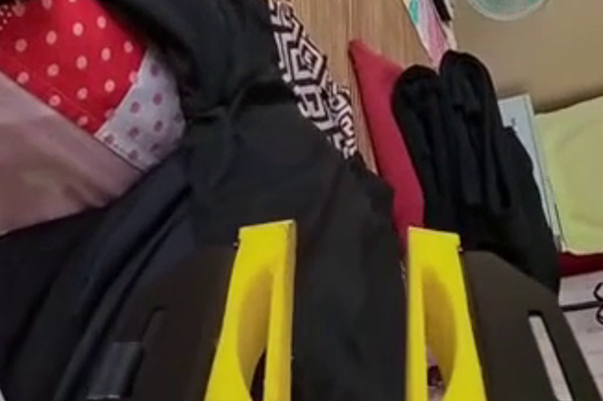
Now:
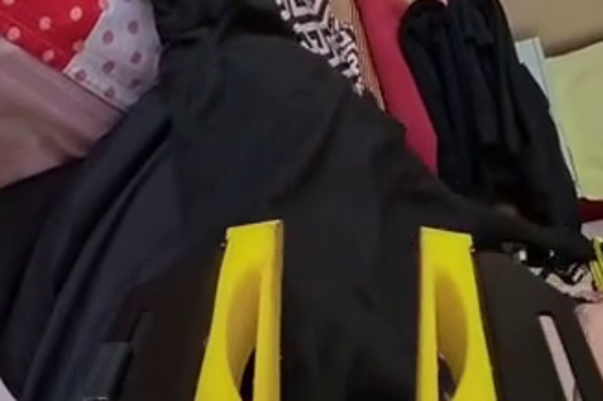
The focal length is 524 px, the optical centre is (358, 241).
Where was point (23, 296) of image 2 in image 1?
[36, 329]
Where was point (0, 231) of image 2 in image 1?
[19, 268]
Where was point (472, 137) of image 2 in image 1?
[457, 198]
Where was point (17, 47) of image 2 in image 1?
[56, 112]
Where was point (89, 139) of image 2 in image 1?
[110, 193]
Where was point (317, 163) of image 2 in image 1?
[314, 232]
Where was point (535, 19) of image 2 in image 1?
[525, 77]
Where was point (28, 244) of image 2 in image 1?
[46, 283]
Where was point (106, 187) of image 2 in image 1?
[130, 242]
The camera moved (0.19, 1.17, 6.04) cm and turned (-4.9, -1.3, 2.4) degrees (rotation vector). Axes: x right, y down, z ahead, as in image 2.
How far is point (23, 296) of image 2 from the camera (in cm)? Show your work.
Same point in image 1: (36, 329)
Lens distortion: too large to triangulate
Depth ≈ 47.2 cm
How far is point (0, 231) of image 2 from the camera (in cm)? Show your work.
Same point in image 1: (19, 268)
Lens distortion: too large to triangulate
Depth ≈ 47.3 cm
